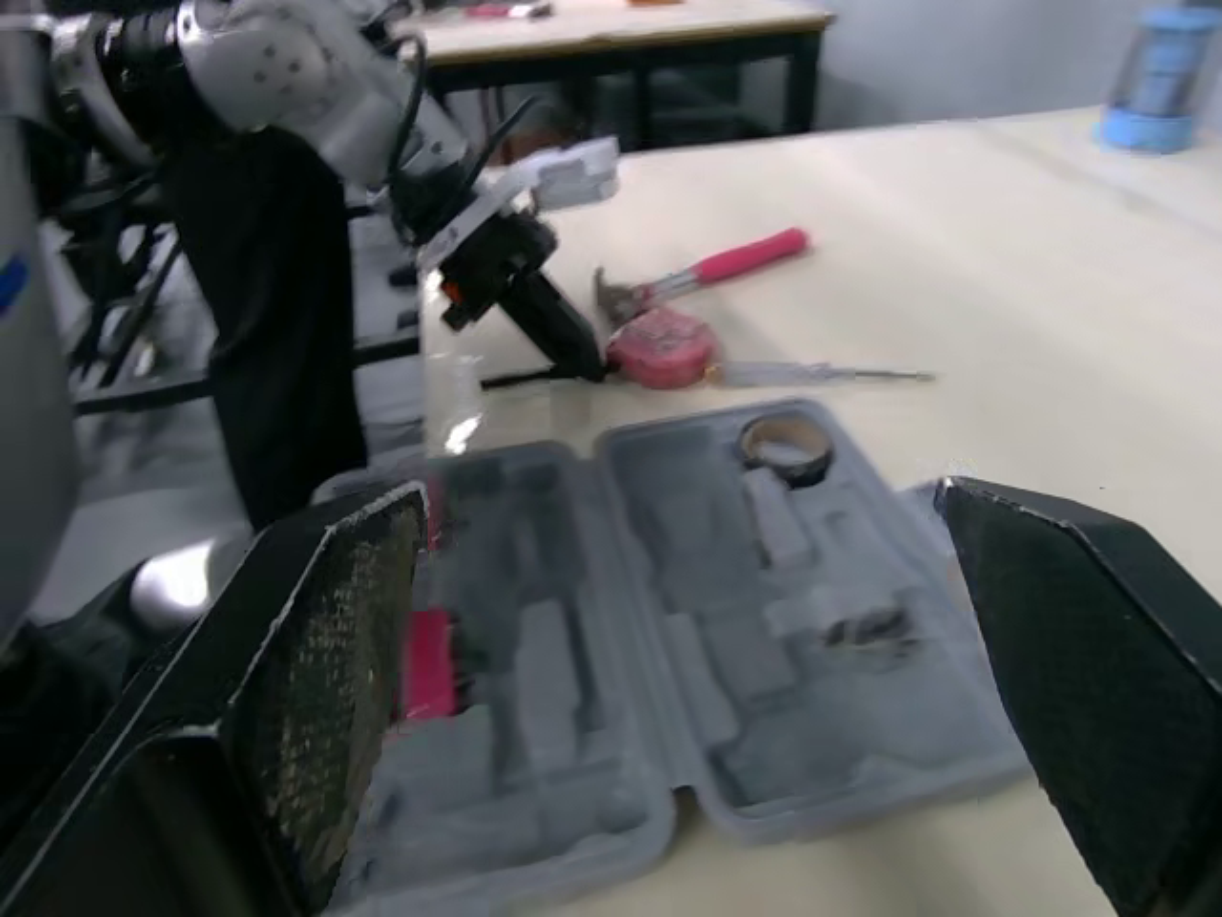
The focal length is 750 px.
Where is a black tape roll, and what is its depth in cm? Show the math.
Pixel: (795, 434)
Edges: (745, 427), (829, 467)
Size in pixels = √((829 - 745)² + (467 - 427)²) = 93 px
Actual size ≈ 4.3 cm
Depth = focal length × actual size / size in pixels = 750 × 4.3 / 93 = 34.7 cm
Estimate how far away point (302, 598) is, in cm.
6.5
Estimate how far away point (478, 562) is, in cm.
31.4
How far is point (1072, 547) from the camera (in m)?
0.073
